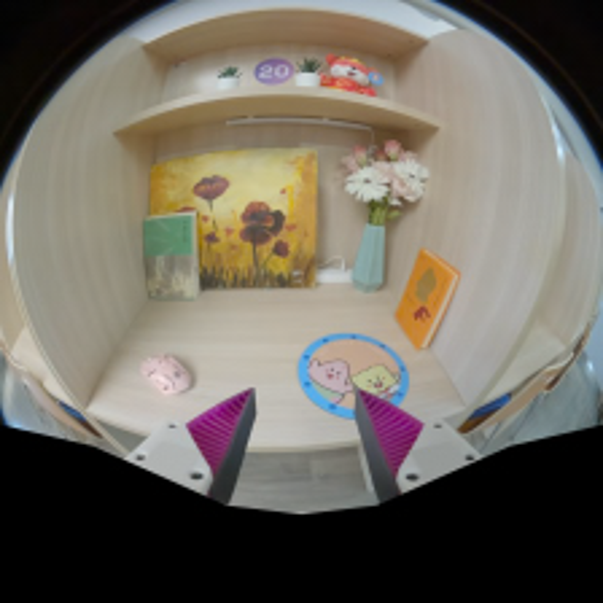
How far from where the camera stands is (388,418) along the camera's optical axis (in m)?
0.108

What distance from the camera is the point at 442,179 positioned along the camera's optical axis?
384mm

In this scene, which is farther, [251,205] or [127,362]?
[251,205]

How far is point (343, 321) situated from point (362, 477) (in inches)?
32.17

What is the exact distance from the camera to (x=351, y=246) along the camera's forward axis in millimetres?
742

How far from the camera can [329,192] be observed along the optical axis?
2.131 ft

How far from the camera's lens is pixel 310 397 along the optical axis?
1.232 ft

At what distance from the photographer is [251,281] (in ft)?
2.160

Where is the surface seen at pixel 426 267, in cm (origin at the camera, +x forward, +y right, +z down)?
(45.1, 26.7, -7.0)

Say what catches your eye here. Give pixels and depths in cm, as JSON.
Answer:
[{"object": "pale wooden desk", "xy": [257, 351], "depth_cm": 46.6}, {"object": "yellow flower painting", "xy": [235, 222], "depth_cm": 59.6}, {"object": "shelf", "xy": [270, 103], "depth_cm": 36.4}, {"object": "orange card", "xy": [426, 300], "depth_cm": 44.9}]

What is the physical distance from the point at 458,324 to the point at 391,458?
412mm

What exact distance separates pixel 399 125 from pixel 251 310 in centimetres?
61.7

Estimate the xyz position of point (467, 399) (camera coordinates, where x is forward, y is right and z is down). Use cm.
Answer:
(33.3, 31.4, 18.9)

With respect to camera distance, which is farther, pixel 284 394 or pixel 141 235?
pixel 141 235

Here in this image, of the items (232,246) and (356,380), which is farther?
(232,246)

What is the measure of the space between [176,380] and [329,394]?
0.268 metres

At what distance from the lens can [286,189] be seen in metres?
0.575

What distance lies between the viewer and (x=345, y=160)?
534mm
